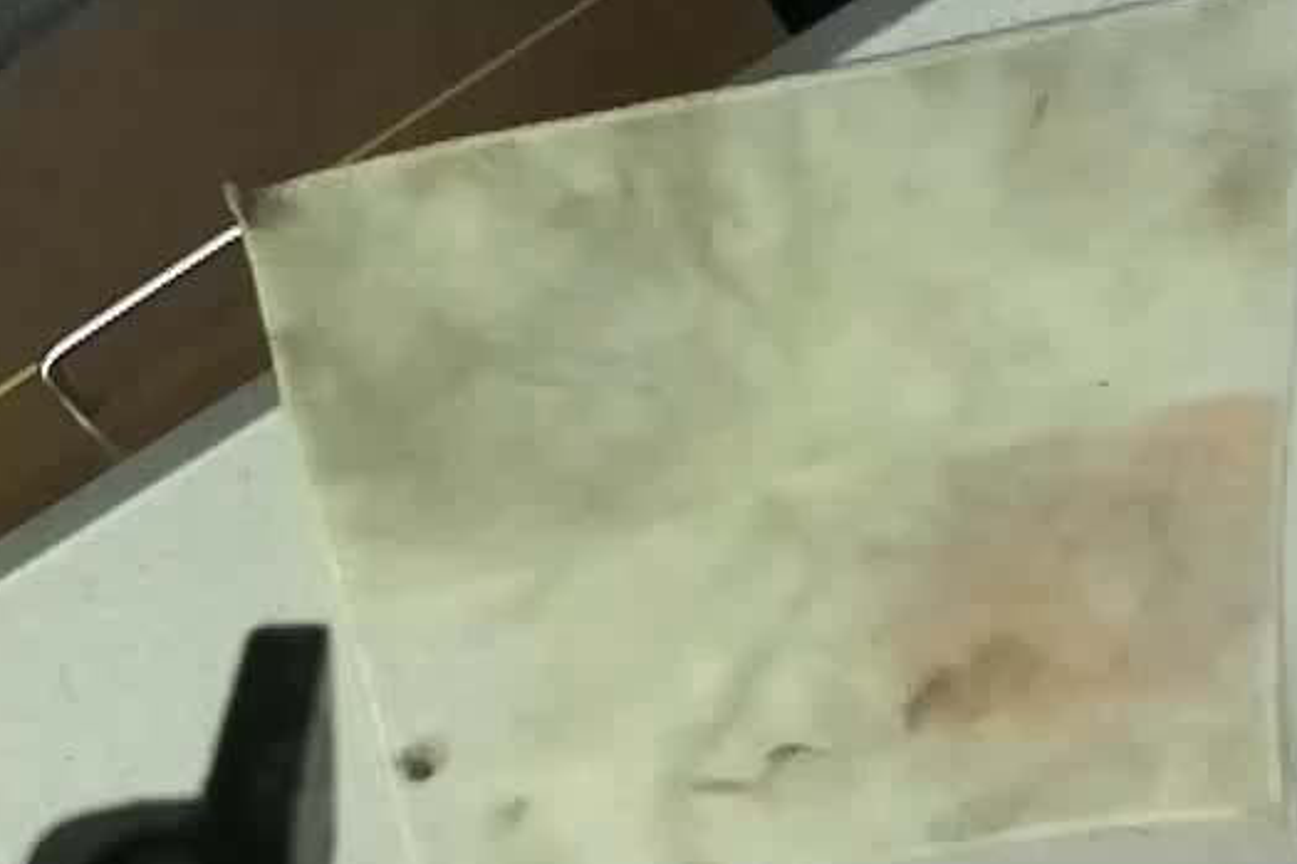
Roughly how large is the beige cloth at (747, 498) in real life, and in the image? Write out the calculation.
Real span ≈ 28.9 cm
Opposite edges: (336, 580), (1283, 392)
Span in the image = √((1283 - 336)² + (580 - 392)²) = 965 px
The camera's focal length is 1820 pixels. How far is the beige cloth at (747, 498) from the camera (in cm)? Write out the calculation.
Distance = focal length · real span / span in the image = 1820 · 28.9 / 965 = 54.5 cm
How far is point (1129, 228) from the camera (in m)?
0.508
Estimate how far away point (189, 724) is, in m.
0.590
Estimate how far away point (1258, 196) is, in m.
0.504
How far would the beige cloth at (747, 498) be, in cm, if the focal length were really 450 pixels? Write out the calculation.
Distance = focal length · real span / span in the image = 450 · 28.9 / 965 = 13.5 cm
